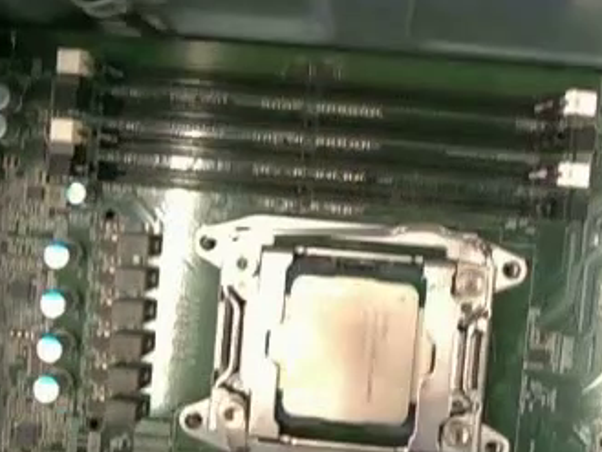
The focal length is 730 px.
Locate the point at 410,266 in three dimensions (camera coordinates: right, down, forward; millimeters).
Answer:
(34, 12, 222)

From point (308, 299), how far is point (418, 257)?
0.036m

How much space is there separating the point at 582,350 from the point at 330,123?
0.349 feet

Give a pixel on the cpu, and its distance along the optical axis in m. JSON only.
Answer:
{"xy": [346, 352], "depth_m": 0.220}

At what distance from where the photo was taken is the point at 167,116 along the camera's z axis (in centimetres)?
23.2

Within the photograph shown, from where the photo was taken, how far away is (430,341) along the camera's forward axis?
21.8 cm

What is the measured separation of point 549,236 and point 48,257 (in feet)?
0.510

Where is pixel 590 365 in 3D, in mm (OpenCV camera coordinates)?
(91, 44, 220)

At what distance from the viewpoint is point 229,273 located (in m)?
0.228

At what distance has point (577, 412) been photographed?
220 mm

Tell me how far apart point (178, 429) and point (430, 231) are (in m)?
0.102

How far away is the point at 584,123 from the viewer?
8.11 inches

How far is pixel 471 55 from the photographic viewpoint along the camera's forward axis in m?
0.222

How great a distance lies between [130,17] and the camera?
0.750ft

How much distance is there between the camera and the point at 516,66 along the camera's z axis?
22.1 cm
